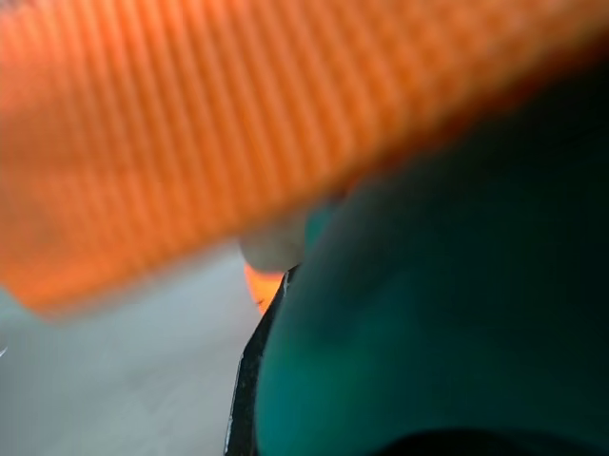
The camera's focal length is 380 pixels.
Measured from the camera, the orange strap near (x=191, y=123) is 5.6 centimetres away.
Measured from the camera, the surface at (x=76, y=138) is 6.1 centimetres away.
Measured from the camera, the surface at (x=118, y=26) is 5.5 centimetres away.
Measured from the camera, the surface at (x=292, y=107) is 6.1 centimetres away.
